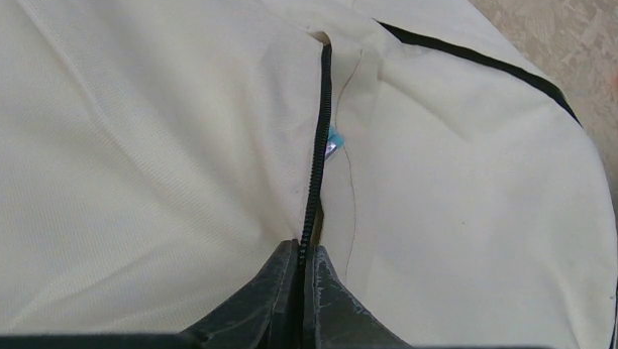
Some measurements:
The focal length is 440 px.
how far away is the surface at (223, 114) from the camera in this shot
Approximately 20.8 centimetres.
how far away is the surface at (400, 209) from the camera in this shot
Approximately 23.5 centimetres.
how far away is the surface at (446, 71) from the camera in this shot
Approximately 25.6 centimetres.
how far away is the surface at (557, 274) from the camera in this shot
Approximately 24.0 centimetres.
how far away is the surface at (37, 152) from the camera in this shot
Approximately 21.0 centimetres.
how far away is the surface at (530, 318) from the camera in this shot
Approximately 23.3 centimetres.
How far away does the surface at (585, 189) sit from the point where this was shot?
Approximately 24.7 centimetres.
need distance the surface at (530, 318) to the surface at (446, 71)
Approximately 14.8 centimetres.
